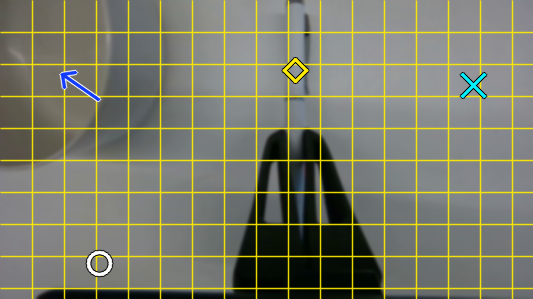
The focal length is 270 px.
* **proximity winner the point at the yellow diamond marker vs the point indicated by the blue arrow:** the point at the yellow diamond marker
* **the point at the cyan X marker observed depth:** 156 millimeters
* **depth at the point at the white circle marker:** 199 millimeters
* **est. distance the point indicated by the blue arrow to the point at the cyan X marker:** 248 millimeters
